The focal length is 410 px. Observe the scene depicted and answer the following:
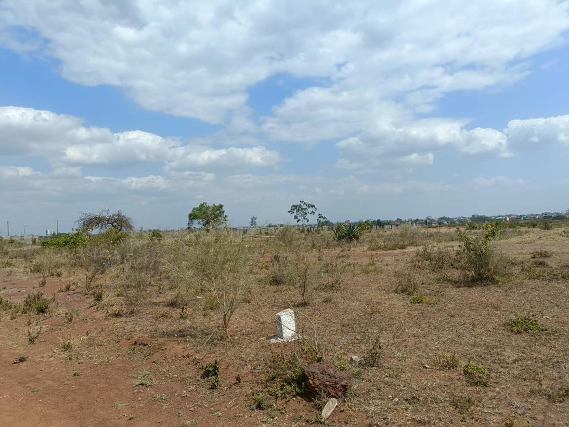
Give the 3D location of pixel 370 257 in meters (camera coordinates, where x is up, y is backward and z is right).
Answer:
(-1.90, -17.59, 3.68)

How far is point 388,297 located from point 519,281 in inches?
145

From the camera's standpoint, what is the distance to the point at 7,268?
815 inches

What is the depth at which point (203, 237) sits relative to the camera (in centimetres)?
754

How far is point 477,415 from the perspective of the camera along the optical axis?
4.12 meters

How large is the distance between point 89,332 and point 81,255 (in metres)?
11.6

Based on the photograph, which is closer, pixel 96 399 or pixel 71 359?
pixel 96 399

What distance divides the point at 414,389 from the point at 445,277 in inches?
309

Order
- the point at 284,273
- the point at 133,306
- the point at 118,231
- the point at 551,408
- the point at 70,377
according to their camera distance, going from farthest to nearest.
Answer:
1. the point at 118,231
2. the point at 284,273
3. the point at 133,306
4. the point at 70,377
5. the point at 551,408

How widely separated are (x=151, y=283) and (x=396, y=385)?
10.4 meters

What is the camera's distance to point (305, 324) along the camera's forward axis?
789cm

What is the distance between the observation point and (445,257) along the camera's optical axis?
48.4ft

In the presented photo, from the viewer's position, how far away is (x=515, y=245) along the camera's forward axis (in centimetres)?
2123

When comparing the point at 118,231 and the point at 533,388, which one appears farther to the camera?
the point at 118,231

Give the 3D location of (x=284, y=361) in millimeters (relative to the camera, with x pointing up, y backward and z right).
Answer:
(-1932, -5367, 3)

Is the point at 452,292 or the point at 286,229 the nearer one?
the point at 452,292

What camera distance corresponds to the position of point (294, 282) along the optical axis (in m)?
12.3

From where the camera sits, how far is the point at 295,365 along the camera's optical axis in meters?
5.27

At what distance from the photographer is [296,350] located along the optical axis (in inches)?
223

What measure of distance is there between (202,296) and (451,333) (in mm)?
6619

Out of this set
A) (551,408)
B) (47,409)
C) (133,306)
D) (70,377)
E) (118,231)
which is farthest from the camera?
(118,231)

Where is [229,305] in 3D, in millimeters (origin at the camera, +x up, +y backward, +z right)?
(-1675, -7473, -1003)

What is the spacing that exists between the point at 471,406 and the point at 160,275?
1243cm
